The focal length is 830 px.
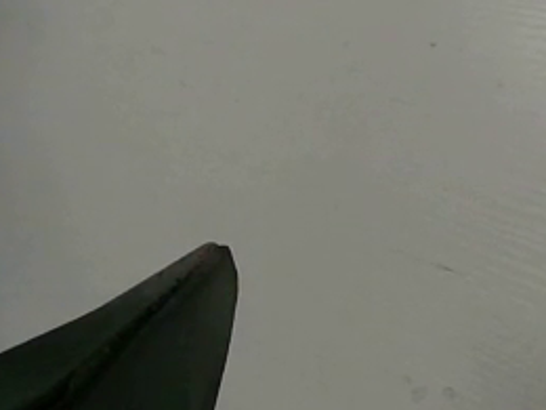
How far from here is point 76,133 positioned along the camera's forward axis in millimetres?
487

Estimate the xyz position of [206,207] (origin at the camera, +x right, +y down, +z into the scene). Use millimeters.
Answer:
(-32, 1, 427)

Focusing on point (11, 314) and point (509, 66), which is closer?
point (509, 66)

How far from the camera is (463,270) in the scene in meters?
0.34

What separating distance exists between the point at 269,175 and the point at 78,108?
14.1 centimetres

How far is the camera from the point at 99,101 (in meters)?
0.48

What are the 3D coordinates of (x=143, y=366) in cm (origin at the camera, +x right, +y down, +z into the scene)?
(-1.6, 2.0, 11.0)

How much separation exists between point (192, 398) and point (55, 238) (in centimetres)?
38.1

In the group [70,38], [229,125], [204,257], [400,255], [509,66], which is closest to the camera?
[204,257]

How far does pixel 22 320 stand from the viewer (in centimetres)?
51.2

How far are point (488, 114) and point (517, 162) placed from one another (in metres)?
0.02

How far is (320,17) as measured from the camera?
0.39 metres

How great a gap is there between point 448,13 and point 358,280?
0.410 ft

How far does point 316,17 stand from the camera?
0.39 meters

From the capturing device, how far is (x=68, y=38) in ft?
1.62

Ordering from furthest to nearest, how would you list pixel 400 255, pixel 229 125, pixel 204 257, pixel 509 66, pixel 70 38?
pixel 70 38
pixel 229 125
pixel 400 255
pixel 509 66
pixel 204 257

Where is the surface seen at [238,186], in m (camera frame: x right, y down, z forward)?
(-0.016, -0.010, 0.415)

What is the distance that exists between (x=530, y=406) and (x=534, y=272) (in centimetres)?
5.4

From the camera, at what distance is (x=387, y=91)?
14.31 inches

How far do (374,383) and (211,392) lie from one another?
237 millimetres

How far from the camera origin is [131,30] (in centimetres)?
46.3

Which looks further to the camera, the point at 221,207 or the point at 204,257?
the point at 221,207
